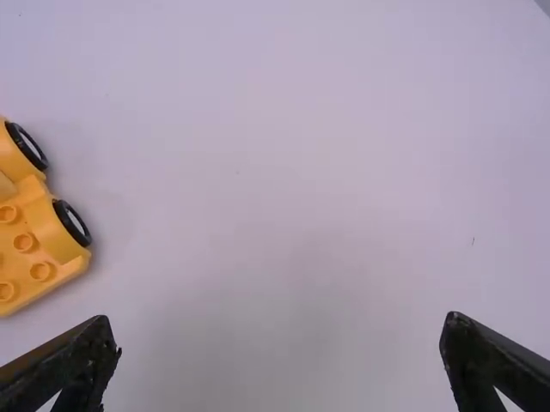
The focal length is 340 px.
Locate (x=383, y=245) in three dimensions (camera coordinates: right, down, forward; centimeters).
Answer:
(6.7, 2.2, 21.0)

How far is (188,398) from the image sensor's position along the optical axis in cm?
17.1

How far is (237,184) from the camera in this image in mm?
203

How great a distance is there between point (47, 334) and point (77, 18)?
0.189 m

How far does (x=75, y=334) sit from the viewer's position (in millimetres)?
79

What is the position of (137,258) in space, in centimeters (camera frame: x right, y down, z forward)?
(-7.6, 2.7, 18.3)

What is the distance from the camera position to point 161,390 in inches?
6.69

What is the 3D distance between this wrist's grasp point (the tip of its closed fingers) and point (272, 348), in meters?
0.099

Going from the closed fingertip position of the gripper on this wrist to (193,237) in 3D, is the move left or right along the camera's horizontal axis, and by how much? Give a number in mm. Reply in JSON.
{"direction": "left", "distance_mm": 47}

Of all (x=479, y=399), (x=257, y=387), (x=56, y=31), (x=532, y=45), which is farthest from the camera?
(x=532, y=45)

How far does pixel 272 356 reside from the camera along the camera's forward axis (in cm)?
18.3

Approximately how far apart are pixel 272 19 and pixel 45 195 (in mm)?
184

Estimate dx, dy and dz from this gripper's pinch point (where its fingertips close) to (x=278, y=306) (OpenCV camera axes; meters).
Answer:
(0.000, 0.020, 0.095)

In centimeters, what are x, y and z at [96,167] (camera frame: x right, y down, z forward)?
(-10.2, -2.4, 19.1)

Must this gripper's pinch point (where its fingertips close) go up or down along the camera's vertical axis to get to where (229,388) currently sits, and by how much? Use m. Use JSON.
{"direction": "down", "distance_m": 0.059}

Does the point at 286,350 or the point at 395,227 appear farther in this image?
the point at 395,227

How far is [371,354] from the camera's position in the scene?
19.3 cm

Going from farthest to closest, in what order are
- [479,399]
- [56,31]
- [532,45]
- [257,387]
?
[532,45], [56,31], [257,387], [479,399]

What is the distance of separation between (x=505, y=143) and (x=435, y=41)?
95 mm

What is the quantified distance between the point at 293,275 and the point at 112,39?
0.186 m

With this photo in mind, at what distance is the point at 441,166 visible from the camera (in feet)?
0.762

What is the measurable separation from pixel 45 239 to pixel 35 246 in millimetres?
11

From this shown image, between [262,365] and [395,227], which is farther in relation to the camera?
[395,227]

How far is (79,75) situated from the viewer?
20.2cm

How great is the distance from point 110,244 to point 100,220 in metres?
0.015

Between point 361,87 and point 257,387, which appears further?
point 361,87

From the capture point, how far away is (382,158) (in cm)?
22.5
